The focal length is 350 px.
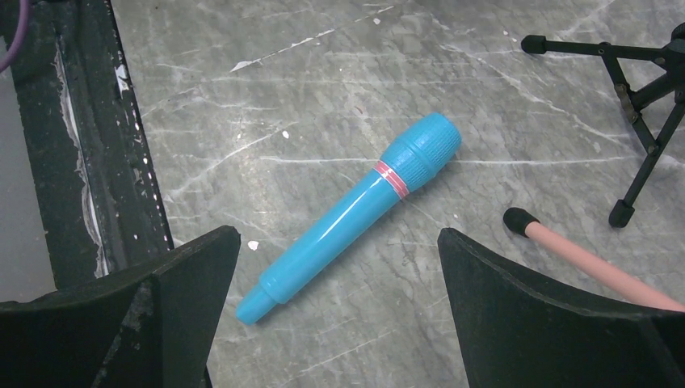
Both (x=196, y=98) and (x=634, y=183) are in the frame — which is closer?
(x=634, y=183)

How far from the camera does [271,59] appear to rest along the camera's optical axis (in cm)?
34.6

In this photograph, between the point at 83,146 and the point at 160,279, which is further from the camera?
the point at 83,146

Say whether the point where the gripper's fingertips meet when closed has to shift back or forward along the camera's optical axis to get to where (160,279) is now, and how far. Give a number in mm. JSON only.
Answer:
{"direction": "back", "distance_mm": 58}

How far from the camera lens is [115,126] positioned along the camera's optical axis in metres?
0.350

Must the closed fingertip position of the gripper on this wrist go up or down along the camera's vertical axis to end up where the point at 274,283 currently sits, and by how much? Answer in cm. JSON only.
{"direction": "down", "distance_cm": 5.4}

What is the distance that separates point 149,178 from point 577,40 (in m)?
0.423

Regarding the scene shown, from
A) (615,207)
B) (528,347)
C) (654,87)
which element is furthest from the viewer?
(615,207)

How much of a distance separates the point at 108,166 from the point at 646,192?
0.491 meters

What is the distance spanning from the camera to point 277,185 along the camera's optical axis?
0.325 m

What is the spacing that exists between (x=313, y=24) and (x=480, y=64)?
166mm

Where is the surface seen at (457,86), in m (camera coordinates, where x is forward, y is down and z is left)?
(0.323, -0.098, -0.100)

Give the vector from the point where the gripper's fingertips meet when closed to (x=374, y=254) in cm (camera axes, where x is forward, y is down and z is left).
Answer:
(15.7, 3.5, -2.8)

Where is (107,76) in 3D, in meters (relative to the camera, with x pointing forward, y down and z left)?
(0.361, -0.121, 0.251)

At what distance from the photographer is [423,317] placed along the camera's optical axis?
29.4 centimetres

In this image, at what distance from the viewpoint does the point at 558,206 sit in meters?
0.297

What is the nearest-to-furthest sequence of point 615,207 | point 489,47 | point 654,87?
point 654,87
point 615,207
point 489,47

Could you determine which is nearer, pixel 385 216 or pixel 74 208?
pixel 385 216

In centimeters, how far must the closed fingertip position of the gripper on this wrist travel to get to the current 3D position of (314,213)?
17.0

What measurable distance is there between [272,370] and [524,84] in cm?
33.8

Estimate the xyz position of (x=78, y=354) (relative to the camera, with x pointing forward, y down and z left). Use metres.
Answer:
(0.064, 0.030, 0.050)

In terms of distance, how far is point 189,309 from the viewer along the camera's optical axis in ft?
0.350

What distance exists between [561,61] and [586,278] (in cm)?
19.2

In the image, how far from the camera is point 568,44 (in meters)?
0.286

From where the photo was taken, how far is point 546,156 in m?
0.305

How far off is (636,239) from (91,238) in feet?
1.588

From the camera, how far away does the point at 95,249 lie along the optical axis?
0.328 meters
